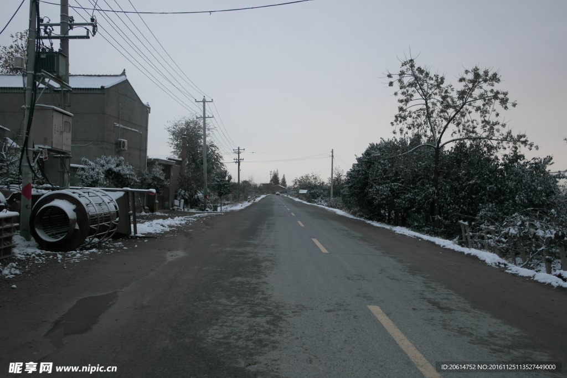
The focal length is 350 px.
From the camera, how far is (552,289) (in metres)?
6.21

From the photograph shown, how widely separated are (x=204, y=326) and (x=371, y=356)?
6.25ft

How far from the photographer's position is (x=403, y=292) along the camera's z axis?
565cm

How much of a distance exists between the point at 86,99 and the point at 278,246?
64.7ft

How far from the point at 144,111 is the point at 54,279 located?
24.0m

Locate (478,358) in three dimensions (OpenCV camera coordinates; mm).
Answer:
(1909, 1662, 3449)

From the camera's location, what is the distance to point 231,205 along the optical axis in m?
43.5

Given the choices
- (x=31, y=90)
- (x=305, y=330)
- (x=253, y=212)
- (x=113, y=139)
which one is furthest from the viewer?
(x=253, y=212)

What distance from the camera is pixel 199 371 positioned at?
3.07 m

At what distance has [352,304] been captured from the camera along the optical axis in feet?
16.2

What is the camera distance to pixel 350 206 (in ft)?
99.3

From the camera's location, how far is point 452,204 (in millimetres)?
19547

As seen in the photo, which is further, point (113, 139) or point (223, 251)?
point (113, 139)

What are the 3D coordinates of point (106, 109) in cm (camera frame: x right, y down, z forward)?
(-1165, -523, 2308)

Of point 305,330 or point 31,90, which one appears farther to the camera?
point 31,90

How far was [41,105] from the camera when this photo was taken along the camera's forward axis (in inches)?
351

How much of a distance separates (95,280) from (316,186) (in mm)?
69571

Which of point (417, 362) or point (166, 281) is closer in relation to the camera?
point (417, 362)

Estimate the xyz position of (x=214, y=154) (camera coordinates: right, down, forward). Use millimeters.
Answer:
(-9593, -4777, 48938)

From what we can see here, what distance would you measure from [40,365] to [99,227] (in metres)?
6.07

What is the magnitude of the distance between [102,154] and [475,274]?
22230 mm

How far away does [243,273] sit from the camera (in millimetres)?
6754

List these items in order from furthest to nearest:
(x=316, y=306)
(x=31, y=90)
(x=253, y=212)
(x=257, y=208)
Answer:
(x=257, y=208), (x=253, y=212), (x=31, y=90), (x=316, y=306)
